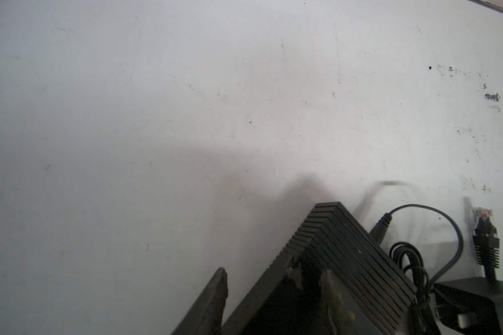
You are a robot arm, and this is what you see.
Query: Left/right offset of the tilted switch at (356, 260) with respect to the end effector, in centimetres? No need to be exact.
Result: 5 to the right
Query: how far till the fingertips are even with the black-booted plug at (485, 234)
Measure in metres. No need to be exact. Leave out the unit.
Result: 0.05
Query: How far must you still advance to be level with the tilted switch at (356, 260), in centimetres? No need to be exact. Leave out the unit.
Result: 1
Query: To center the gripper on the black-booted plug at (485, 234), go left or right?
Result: right
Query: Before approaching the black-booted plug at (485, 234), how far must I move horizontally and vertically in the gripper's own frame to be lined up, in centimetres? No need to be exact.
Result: 17 to the right / 3 down
